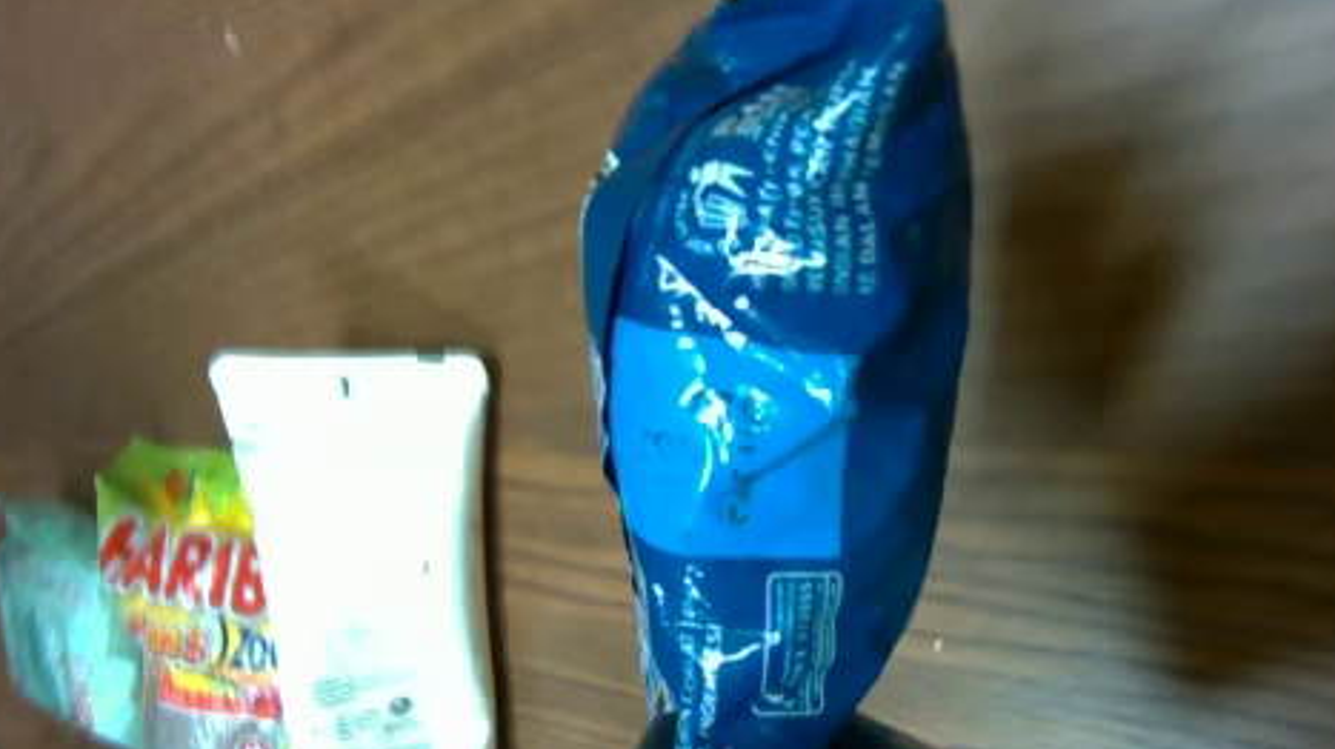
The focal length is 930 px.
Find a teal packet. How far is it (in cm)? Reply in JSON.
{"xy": [72, 653], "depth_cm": 38.4}
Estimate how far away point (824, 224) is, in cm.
6.9
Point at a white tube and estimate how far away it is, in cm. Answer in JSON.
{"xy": [353, 424], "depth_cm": 25.4}
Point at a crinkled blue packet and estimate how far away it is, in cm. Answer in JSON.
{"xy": [778, 207], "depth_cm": 6.8}
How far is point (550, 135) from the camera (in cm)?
22.9
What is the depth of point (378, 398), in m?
0.253
